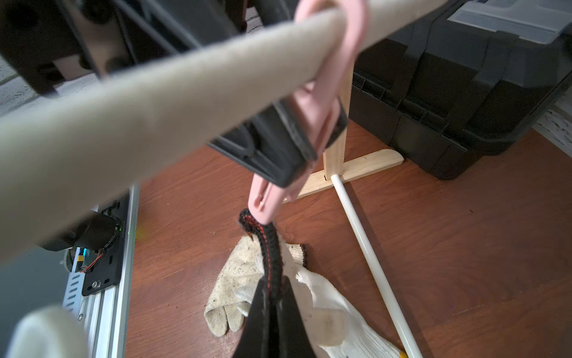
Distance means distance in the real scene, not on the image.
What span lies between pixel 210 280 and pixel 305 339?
0.307 meters

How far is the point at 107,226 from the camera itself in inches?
15.60

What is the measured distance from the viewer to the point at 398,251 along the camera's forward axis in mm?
275

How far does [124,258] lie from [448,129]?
54.8 cm

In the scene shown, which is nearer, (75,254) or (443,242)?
(443,242)

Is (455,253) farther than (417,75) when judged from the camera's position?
Yes

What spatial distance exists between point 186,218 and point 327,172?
281 millimetres

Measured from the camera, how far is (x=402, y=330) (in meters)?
0.232

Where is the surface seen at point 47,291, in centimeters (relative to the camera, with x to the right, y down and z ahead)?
(-45.0, 21.3, 39.4)

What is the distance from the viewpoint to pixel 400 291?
256 millimetres

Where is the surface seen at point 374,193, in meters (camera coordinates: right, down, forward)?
(0.156, 0.027, 0.317)

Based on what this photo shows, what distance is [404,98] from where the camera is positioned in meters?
0.256

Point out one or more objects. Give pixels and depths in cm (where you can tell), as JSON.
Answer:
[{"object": "whiter glove", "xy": [335, 322]}, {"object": "off-white glove", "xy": [235, 278], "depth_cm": 28.8}]

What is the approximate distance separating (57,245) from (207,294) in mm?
291

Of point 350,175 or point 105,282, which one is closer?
point 350,175

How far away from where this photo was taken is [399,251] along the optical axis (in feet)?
0.901

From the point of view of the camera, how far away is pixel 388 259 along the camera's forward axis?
0.901ft

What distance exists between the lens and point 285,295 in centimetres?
7.9
